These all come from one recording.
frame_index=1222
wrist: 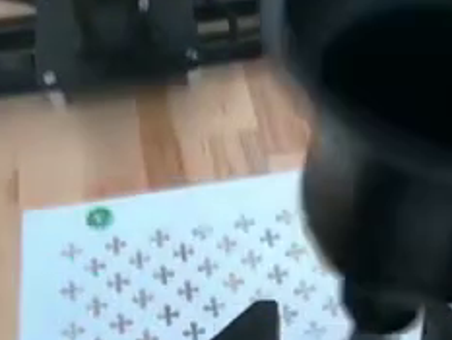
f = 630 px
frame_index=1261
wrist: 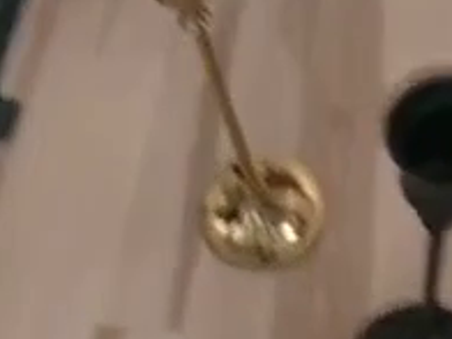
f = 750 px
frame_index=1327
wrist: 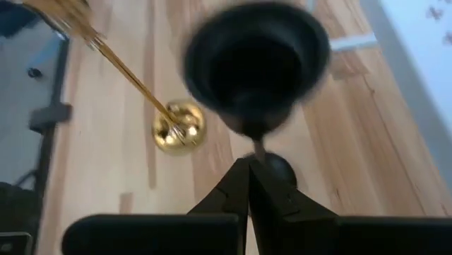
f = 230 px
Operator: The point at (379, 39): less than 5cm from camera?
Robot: nope
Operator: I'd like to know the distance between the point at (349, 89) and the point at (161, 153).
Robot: 22.8cm
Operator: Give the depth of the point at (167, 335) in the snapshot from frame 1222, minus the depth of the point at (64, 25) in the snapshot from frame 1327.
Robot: 9.2cm
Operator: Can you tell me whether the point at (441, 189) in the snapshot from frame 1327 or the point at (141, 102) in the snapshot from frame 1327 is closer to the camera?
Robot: the point at (441, 189) in the snapshot from frame 1327
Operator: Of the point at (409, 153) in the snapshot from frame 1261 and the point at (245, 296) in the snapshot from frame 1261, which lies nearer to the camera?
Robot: the point at (409, 153) in the snapshot from frame 1261
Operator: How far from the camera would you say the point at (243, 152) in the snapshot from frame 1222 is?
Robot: 46.4cm
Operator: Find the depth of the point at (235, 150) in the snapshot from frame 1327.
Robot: 25.6cm
